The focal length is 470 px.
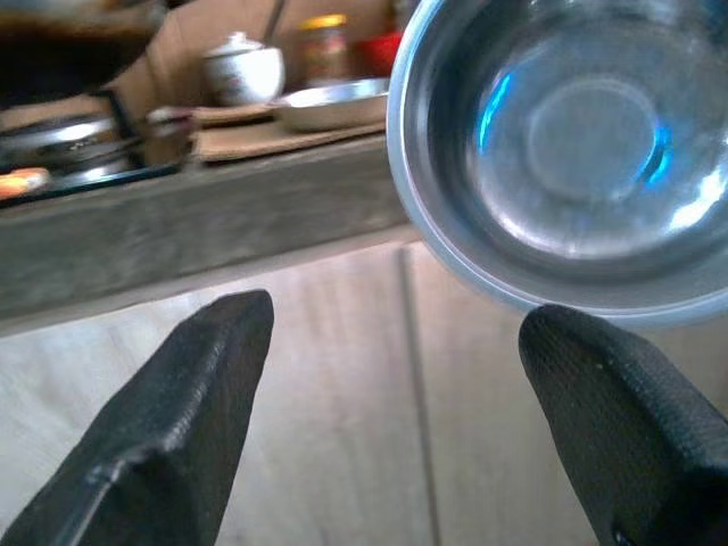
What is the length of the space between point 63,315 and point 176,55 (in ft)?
1.986

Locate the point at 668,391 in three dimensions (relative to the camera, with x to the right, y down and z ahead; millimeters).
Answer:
(42, 17, 64)

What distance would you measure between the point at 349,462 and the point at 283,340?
0.189 meters

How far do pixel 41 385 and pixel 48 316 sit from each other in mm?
72

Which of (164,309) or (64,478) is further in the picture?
(164,309)

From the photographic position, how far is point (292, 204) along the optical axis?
39.1cm

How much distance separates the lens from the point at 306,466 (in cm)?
52.0

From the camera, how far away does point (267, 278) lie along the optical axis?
0.414m

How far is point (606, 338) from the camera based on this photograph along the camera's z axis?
0.251ft

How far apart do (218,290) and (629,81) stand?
34.1cm

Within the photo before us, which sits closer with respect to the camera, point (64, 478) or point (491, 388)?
point (64, 478)

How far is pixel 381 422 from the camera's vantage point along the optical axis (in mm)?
521

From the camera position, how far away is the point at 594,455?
0.241ft

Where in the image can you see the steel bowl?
[579, 137]

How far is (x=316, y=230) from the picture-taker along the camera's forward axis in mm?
406

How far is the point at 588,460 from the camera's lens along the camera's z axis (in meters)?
0.075

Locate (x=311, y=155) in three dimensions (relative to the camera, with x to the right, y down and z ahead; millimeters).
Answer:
(-46, -98, 386)

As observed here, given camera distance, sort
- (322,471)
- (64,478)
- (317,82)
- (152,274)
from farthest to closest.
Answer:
(317,82) → (322,471) → (152,274) → (64,478)
